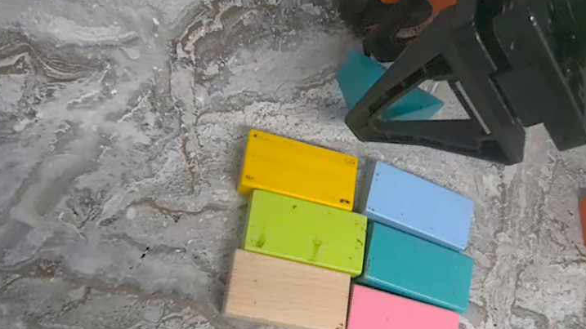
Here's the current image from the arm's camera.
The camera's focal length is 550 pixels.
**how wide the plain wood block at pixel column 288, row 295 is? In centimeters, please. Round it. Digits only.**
3

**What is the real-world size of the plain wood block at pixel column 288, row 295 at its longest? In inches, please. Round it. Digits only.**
2

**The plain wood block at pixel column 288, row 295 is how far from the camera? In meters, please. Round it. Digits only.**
0.26

